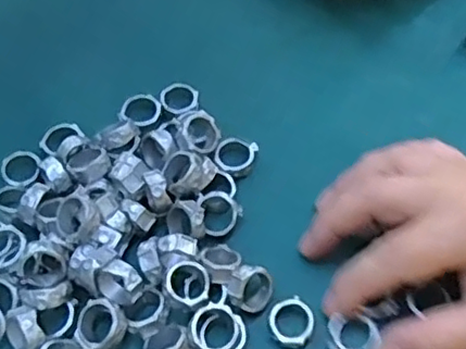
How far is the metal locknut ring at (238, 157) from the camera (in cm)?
34.5
